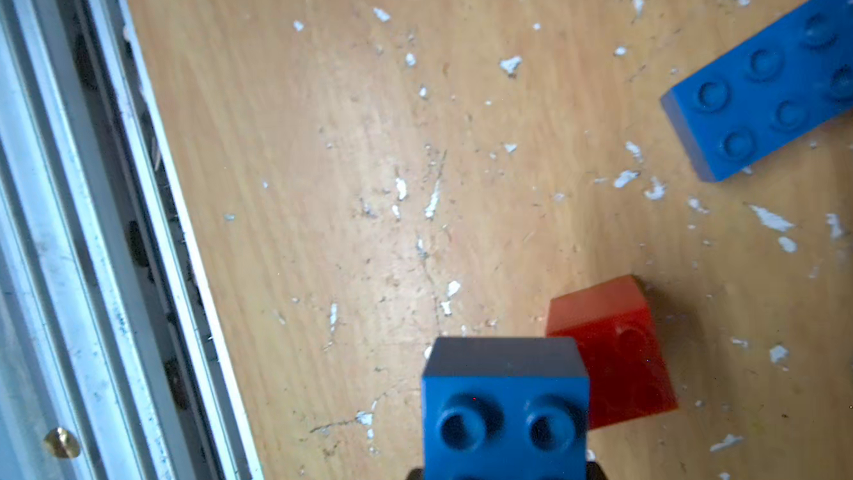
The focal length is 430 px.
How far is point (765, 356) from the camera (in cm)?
15.7
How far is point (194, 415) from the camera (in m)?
0.228
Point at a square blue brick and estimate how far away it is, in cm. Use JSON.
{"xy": [837, 49], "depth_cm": 12.5}
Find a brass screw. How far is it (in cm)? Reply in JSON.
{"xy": [62, 444], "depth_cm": 21.8}
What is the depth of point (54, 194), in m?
0.202
